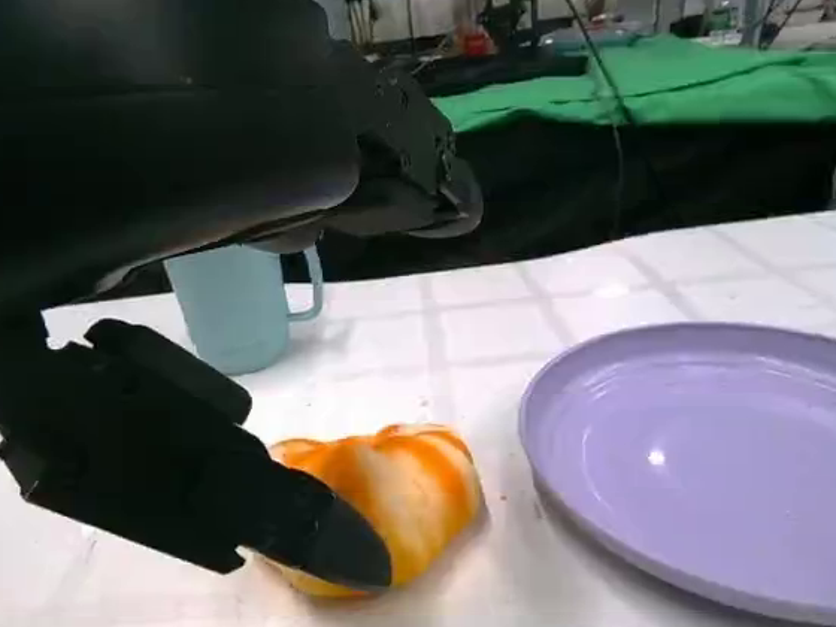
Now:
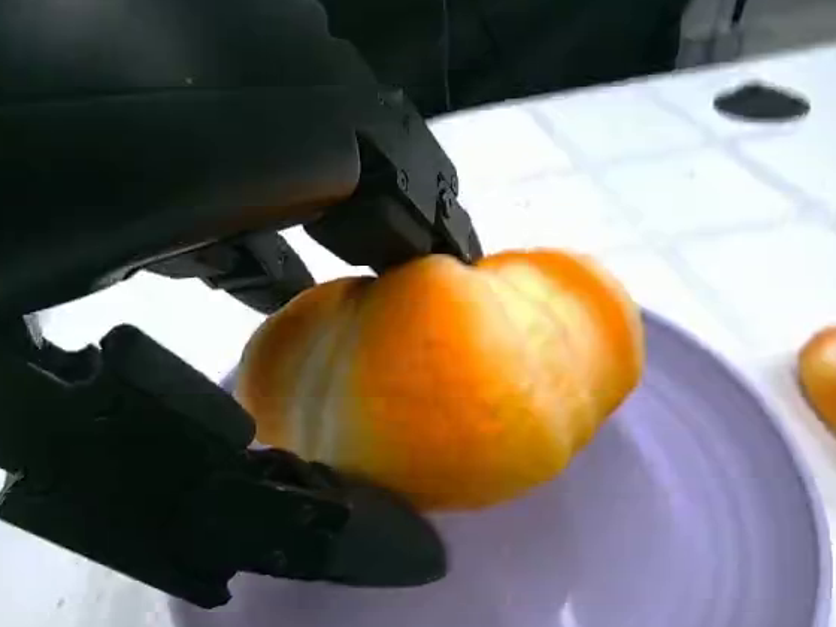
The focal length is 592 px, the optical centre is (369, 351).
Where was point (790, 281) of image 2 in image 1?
out of view
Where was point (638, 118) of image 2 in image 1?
[808, 235]
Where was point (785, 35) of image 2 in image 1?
out of view
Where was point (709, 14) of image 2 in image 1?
out of view
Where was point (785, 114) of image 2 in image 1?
out of view
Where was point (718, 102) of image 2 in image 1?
out of view
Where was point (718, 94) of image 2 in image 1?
out of view
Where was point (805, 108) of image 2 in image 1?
out of view
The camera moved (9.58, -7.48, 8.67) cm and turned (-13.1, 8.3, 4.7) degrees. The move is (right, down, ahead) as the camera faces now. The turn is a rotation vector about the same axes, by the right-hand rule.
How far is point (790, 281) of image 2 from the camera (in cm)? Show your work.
In image 1: out of view, so can't triangulate
Depth ≈ 27.1 cm
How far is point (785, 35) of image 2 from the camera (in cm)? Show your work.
In image 1: out of view, so can't triangulate
Depth ≈ 62.1 cm
